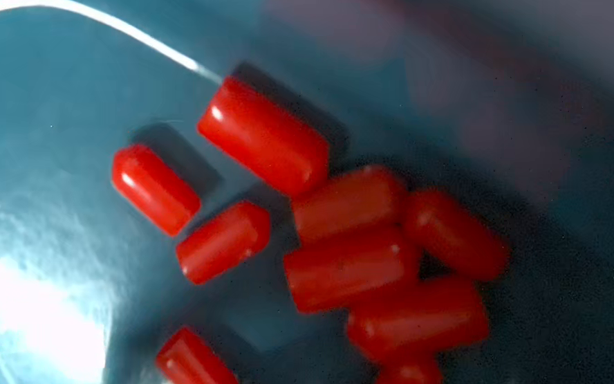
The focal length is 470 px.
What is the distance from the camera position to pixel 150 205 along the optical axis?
0.085m

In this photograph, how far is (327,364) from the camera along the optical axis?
0.346 feet

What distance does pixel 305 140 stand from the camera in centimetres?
8.4

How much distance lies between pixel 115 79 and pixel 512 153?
0.075 metres

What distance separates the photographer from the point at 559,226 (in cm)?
10.2

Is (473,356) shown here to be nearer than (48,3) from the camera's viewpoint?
No

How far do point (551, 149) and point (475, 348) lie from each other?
0.123 feet

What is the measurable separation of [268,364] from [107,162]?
0.052 metres

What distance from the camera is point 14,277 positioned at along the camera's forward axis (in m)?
0.090

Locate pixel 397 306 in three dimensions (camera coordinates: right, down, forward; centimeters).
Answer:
(1.5, 1.9, 9.5)

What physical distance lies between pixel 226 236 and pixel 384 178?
0.030 metres

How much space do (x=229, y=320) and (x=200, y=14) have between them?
0.058 meters

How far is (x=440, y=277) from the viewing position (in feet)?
0.321

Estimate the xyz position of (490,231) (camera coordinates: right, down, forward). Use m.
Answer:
(0.030, 0.006, 0.097)

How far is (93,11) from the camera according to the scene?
8.0 centimetres

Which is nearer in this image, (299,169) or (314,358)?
(299,169)

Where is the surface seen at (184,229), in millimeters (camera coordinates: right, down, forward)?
(-25, 7, 93)

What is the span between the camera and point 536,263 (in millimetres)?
104

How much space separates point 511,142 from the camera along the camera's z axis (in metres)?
0.098

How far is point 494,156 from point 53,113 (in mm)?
84
